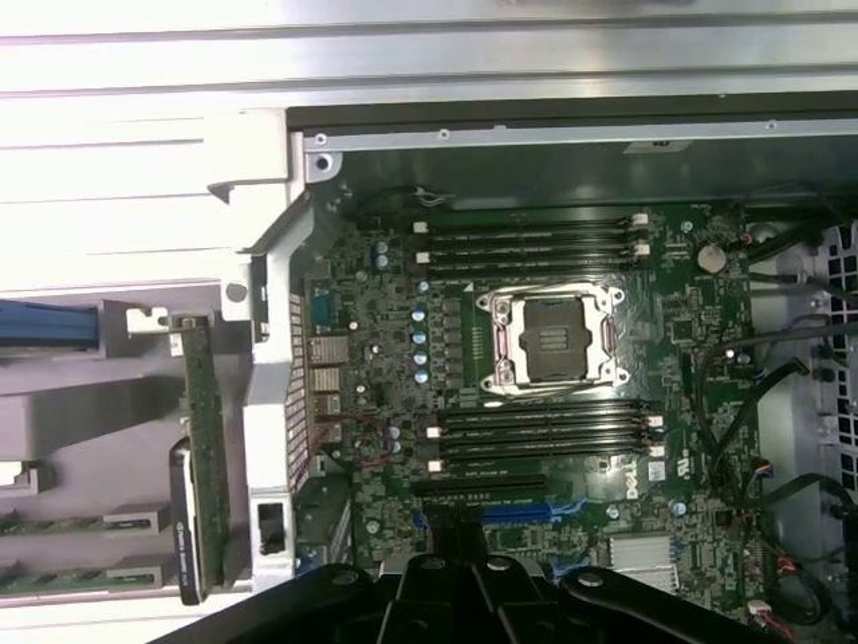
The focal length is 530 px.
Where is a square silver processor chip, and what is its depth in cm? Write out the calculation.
Position in the image: (553, 338)
Edge pixels: (494, 342), (613, 336)
Size in the image = √((613 - 494)² + (342 - 336)²) = 119 px
Real size ≈ 8.2 cm
Distance = focal length × real size / size in the image = 530 × 8.2 / 119 = 36.5 cm
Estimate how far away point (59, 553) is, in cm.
36.1
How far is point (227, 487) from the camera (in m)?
0.35
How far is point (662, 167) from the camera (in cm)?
28.0
